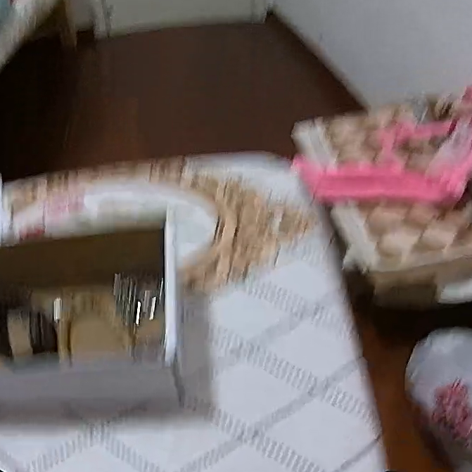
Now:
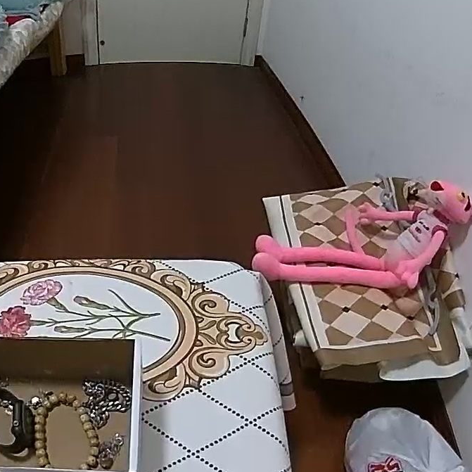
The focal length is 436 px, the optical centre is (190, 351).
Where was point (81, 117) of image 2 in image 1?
[98, 82]
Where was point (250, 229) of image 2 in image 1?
hidden
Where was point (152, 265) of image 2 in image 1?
[182, 167]
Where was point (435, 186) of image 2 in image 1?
[469, 95]
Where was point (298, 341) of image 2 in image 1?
[346, 265]
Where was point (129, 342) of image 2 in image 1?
[159, 229]
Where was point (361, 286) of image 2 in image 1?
[406, 201]
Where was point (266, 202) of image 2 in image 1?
[298, 130]
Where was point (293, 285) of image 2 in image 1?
[336, 205]
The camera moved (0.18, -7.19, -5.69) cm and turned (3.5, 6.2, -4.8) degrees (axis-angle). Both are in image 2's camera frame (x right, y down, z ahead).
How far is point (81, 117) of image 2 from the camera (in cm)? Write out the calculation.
Match in image 1: (98, 82)
Lens distortion: too large to triangulate
Estimated depth ≈ 161.1 cm
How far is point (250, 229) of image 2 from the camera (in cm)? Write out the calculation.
Match in image 1: hidden, so can't triangulate
Estimated depth ≈ 125.1 cm
